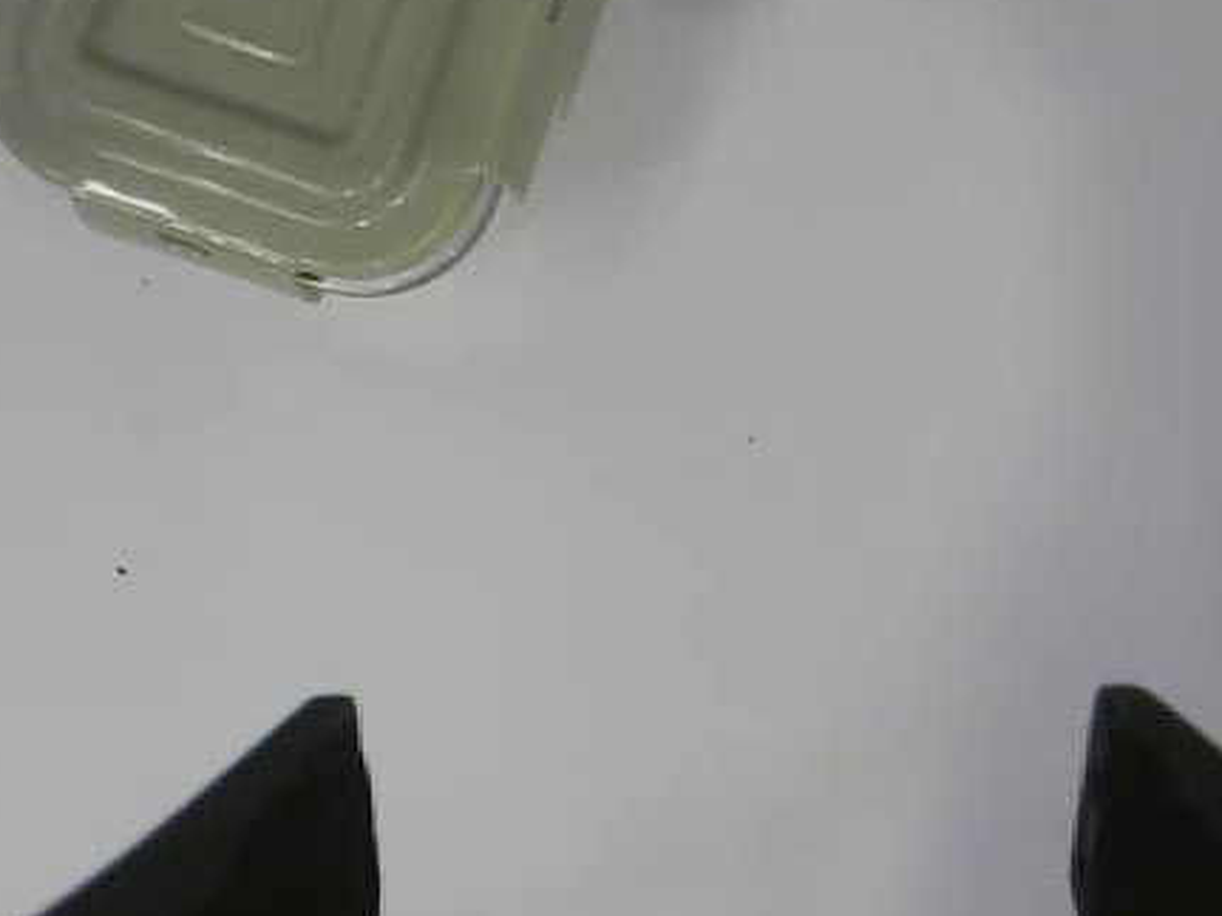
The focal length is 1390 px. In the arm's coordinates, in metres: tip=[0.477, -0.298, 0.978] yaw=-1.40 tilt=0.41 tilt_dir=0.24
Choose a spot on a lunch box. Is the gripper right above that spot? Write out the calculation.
Lunch box: at (287, 55)
Spot straight below the gripper: (729, 594)
Offset right in the image ≈ -0.082 m
Offset up in the image ≈ 0.107 m
Image right, in the arm's axes = (cos(yaw), sin(yaw)) = (cos(-1.40), sin(-1.40)) = (0.170, -0.985)
Image up, in the arm's axes = (-sin(yaw), cos(yaw)) = (0.985, 0.170)
Move = offset right × image right + offset up × image up = -0.082 × (0.170, -0.985) + 0.107 × (0.985, 0.170) = (0.091, 0.099) m
Target = tip + move = (0.477, -0.298) + (0.091, 0.099) = (0.568, -0.199) m
Distance to move = √(0.091² + 0.099²) = 0.134 m
Lined up (within 0.02 m)? 0.134 ≥ 0.02, so no
